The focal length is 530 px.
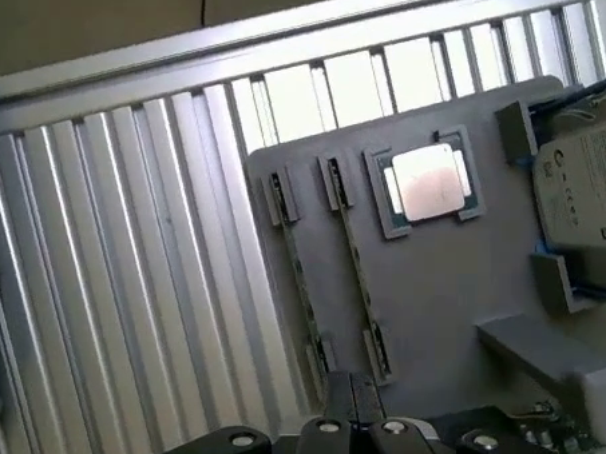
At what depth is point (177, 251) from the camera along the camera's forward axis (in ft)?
1.140

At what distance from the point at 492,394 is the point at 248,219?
0.639 ft

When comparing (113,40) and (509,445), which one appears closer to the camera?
(509,445)

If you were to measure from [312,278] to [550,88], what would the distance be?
194mm

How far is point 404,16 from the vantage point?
342 mm

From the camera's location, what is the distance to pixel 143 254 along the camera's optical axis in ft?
1.137

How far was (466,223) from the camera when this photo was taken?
1.098 feet

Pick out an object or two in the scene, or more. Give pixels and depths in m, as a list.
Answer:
- ribbed table (147, 313): 0.345 m
- square chip (427, 187): 0.321 m
- grey holder (468, 298): 0.335 m
- ram (357, 274): 0.335 m

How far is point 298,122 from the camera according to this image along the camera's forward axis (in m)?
0.342

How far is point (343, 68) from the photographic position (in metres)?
0.342

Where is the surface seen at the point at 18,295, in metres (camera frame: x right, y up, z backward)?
(-0.189, -0.046, -0.346)

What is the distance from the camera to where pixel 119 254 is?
345mm

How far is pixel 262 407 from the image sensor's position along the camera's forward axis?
0.344 meters

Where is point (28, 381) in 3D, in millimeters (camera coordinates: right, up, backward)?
(-182, -103, -346)

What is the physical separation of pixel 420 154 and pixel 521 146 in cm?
5.8

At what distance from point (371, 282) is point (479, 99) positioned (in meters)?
0.135

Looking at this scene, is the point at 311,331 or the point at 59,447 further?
the point at 59,447

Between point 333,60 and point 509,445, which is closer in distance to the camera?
point 509,445
